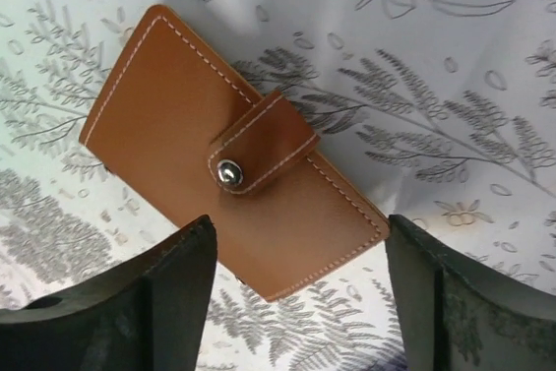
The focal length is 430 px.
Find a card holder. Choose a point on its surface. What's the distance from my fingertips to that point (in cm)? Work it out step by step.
Where the fingertips would meet: pixel (300, 219), depth: about 14.9 cm
Card holder: pixel (208, 145), depth: about 14.4 cm
Forward = object depth - fingertip depth = 14.4 - 14.9 = -0.5 cm
Right of the fingertips: about -3.1 cm
Down from the fingertips: about -2.6 cm
Total distance = sqrt(forward^2 + right^2 + down^2) = sqrt((-0.5)^2 + (-3.1)^2 + (-2.6)^2) = 4.1 cm
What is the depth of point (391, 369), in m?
0.201
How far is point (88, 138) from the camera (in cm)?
16.4
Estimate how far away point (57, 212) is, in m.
0.226
